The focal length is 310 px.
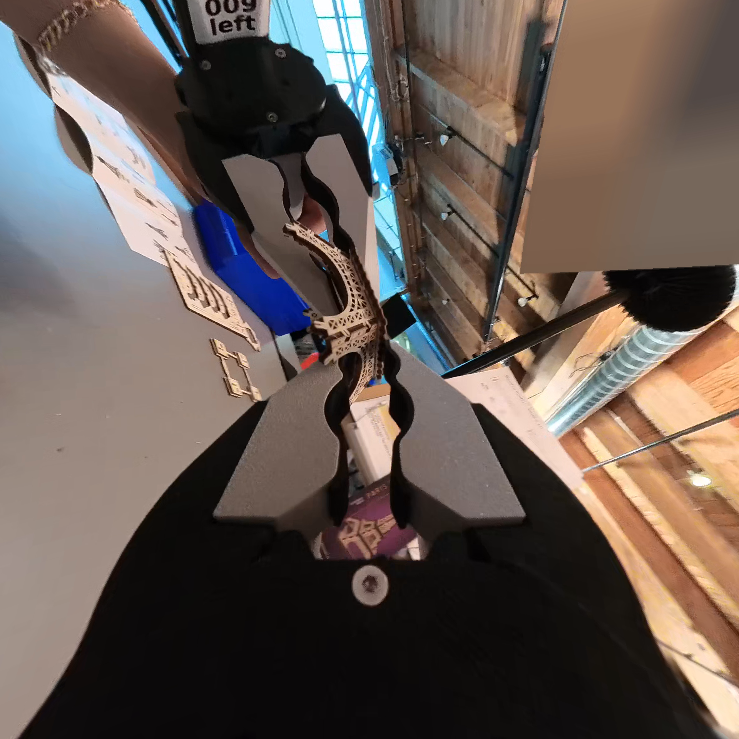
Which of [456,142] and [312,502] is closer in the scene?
[312,502]

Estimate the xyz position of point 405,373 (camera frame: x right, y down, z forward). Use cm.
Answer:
(1.3, 0.1, 10.7)

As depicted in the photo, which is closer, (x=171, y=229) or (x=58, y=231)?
(x=58, y=231)

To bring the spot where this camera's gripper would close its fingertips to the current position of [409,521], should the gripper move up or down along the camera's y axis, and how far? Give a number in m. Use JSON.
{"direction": "down", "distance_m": 0.052}

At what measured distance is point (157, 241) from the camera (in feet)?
1.30

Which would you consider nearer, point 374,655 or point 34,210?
point 374,655

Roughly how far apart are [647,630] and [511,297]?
5.50 meters

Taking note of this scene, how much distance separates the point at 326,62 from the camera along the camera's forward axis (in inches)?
193.89

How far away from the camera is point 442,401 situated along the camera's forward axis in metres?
0.09

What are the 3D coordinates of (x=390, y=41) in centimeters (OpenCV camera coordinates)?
(29.3, -450.2, 425.9)

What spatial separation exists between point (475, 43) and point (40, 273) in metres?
4.77

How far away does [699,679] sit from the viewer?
4120 millimetres

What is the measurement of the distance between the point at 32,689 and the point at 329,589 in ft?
0.55

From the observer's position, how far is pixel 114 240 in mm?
311

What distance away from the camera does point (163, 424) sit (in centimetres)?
25.3

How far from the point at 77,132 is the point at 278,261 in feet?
1.29

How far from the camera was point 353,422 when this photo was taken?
1.747 feet

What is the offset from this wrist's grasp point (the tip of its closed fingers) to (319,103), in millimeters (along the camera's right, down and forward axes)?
(-27, -127, 12)

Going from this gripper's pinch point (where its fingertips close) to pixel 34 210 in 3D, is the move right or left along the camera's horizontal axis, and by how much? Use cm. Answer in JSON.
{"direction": "left", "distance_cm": 24.9}

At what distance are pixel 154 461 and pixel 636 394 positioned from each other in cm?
384.1

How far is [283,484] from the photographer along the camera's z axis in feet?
0.23

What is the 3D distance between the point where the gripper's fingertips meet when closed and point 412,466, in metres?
0.09

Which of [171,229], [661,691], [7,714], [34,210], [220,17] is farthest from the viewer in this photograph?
[171,229]

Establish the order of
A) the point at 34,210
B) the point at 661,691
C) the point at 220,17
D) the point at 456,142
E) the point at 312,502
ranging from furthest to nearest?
1. the point at 456,142
2. the point at 34,210
3. the point at 220,17
4. the point at 312,502
5. the point at 661,691

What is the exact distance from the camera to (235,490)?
0.224 feet

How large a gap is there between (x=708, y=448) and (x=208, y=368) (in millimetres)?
3858

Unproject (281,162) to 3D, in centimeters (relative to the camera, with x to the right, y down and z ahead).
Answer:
(-5.1, -12.0, 17.9)
